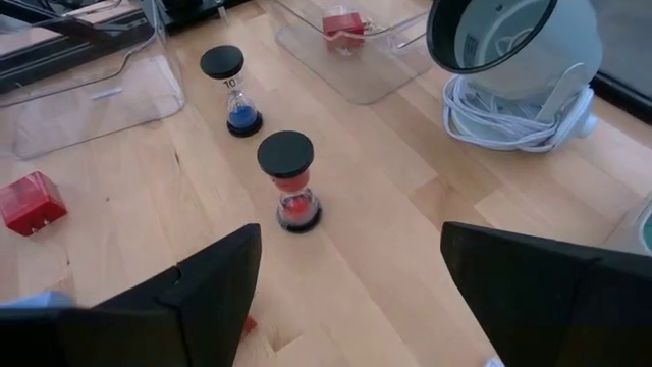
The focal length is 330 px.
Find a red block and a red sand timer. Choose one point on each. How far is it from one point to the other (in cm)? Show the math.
Red block: at (33, 207), depth ≈ 34.6 cm
Red sand timer: at (286, 151), depth ≈ 26.8 cm
Difference across the image ≈ 28.1 cm
Depth difference = 34.6 − 26.8 = 7.8 cm
Distance = √(difference across the image² + depth difference²) = √(28.1² + 7.8²) = 29.2 cm
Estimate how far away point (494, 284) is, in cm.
8.0
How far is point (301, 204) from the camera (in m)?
0.32
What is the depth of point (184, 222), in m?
0.35
